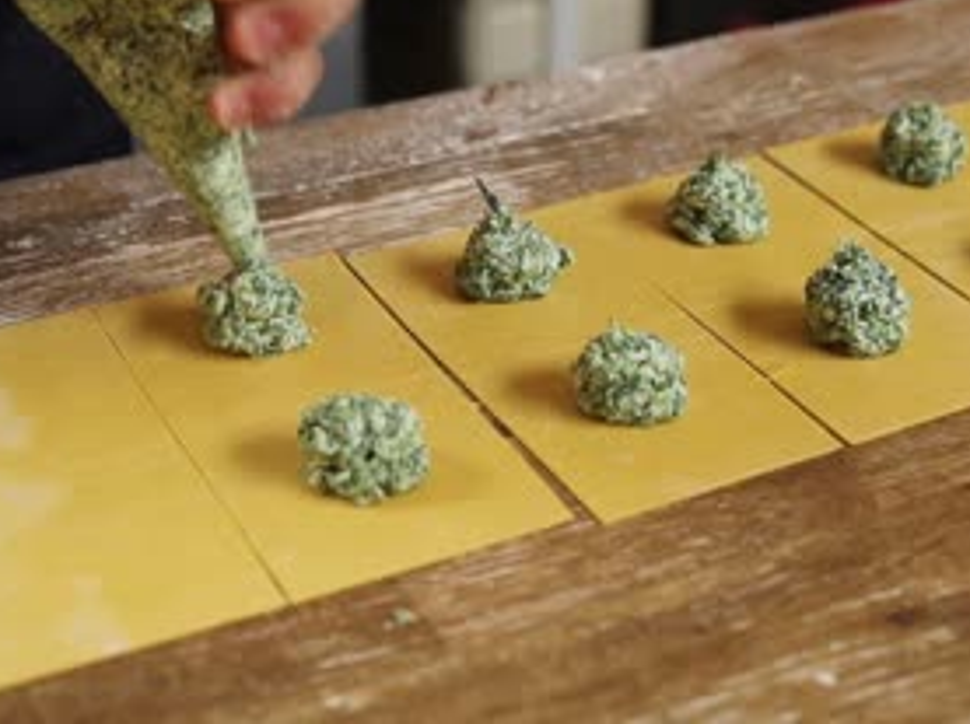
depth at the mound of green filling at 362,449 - 78.0 cm
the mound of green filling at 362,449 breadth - 3.1 cm
